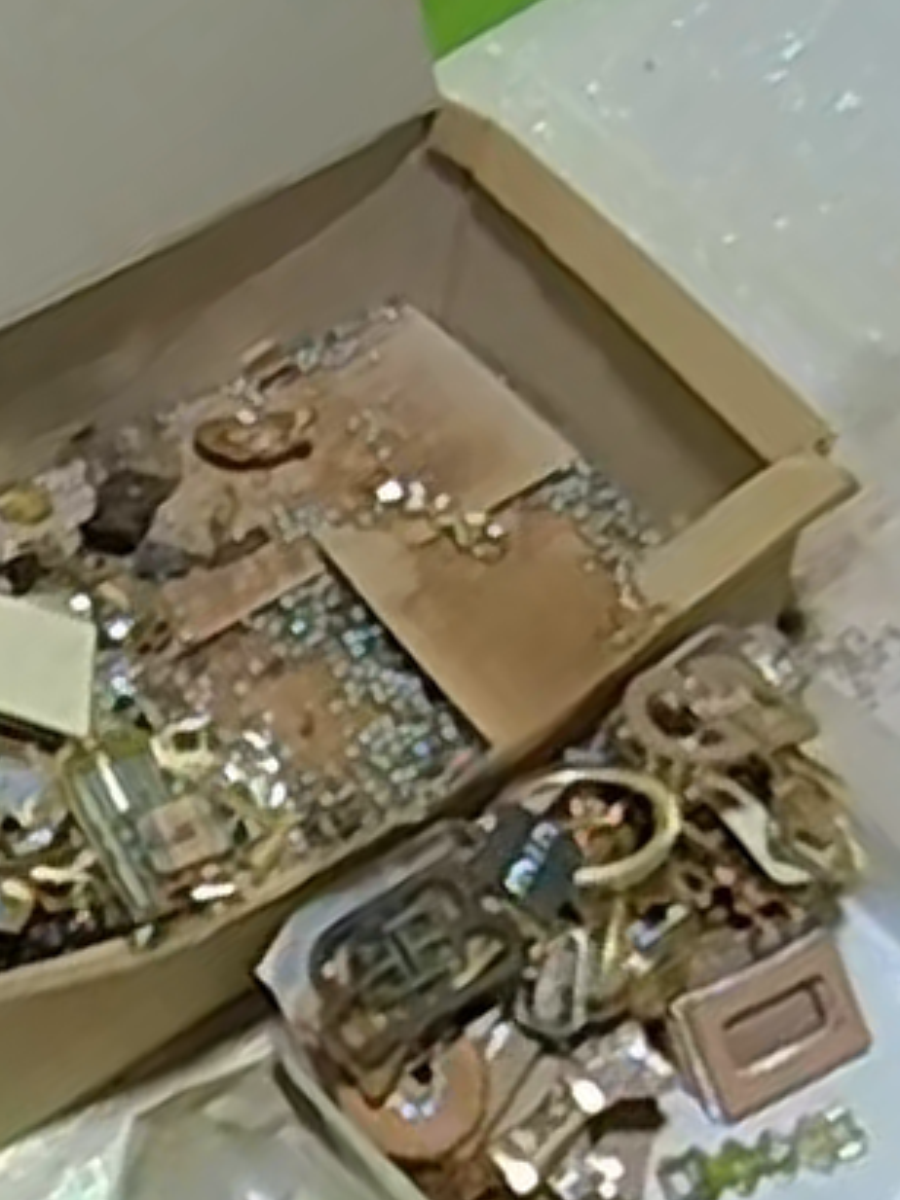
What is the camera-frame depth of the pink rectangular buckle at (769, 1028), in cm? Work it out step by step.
Opposite edges: (681, 1072), (854, 990)
True size parallel to the image plane ≈ 5.5 cm
Apparent size = √((854 - 681)² + (1072 - 990)²) = 191 px
Focal length ≈ 1950 px
Distance = focal length × true size / apparent size = 1950 × 5.5 / 191 = 56.2 cm
